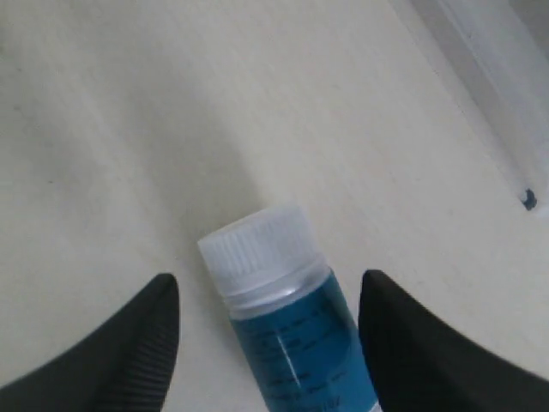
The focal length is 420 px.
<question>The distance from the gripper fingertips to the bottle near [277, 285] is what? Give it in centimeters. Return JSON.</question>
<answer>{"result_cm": 0.7}</answer>
